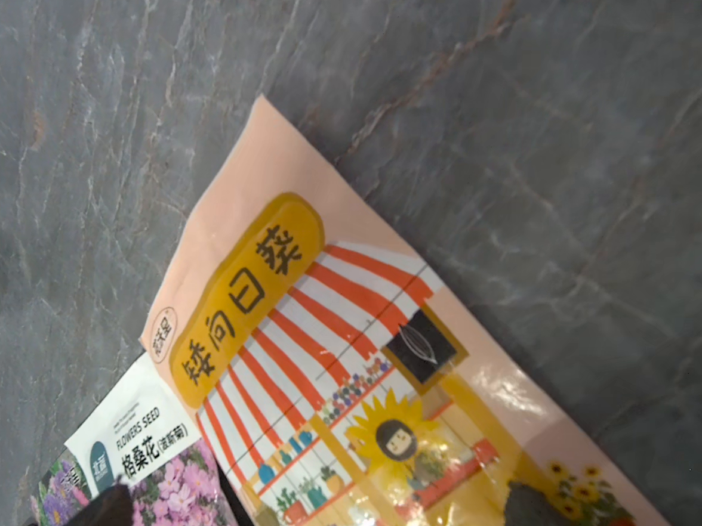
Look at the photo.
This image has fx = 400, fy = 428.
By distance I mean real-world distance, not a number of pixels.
Input: What is the distance between the spot at (143, 446) and the spot at (409, 323), measured point to point? Spell it out.
Output: one hundred forty-seven millimetres
Input: How far is the spot at (658, 166) away from the spot at (192, 458)? Spell it out.
Output: one hundred seventy-seven millimetres
Input: Report the depth value at the spot at (409, 323). Spell it out.
Output: one hundred eleven millimetres
Input: Given the spot at (143, 446) and the spot at (316, 198), return the one closer to the camera.
Output: the spot at (316, 198)
Input: Quick check: how far is the spot at (404, 315) from the spot at (418, 111)? Spell it out.
Output: fifty millimetres
Input: Please report the distance between the lens and the spot at (658, 166). Spell it out.
Output: eighty-six millimetres
